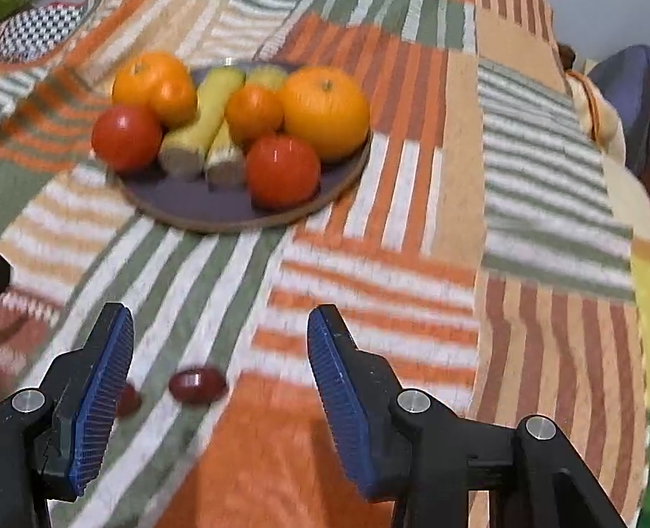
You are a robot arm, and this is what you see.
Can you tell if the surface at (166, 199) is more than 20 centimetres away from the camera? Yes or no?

yes

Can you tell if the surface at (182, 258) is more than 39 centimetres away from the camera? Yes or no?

no

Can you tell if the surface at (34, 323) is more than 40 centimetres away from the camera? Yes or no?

no

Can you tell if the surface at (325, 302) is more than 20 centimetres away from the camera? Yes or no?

yes

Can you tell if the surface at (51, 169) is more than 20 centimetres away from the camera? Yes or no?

yes

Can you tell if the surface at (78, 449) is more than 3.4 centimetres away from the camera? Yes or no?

yes

